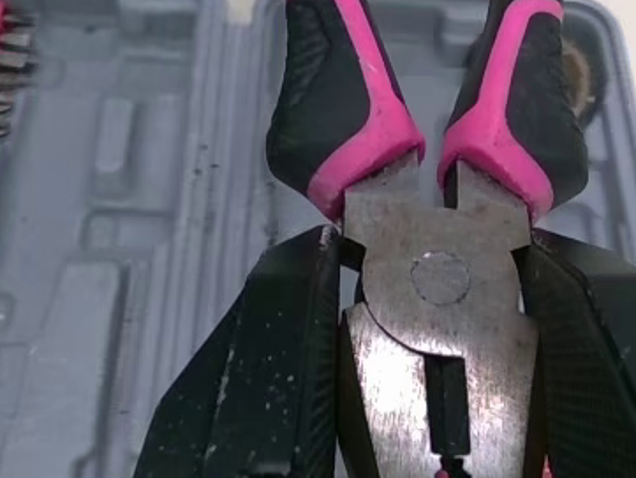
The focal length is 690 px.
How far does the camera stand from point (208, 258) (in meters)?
0.18

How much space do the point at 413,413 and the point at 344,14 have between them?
0.182 feet

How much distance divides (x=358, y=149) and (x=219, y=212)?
103 mm

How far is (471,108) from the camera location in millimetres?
98

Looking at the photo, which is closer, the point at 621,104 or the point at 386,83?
the point at 386,83

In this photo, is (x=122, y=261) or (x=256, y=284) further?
(x=122, y=261)

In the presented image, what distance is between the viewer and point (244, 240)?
187 millimetres

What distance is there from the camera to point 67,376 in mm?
172

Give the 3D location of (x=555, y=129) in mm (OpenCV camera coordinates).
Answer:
(35, -16, 97)

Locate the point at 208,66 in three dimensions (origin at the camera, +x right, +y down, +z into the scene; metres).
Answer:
(-0.032, -0.051, 0.204)

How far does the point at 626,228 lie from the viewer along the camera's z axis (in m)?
0.20

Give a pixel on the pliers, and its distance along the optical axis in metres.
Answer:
(437, 251), 0.089 metres

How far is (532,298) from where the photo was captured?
89 mm

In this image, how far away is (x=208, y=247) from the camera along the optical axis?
0.18m

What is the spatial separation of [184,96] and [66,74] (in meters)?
0.04

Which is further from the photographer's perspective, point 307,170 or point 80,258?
point 80,258

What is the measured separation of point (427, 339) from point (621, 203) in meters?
0.14

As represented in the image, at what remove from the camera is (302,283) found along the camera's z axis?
77mm
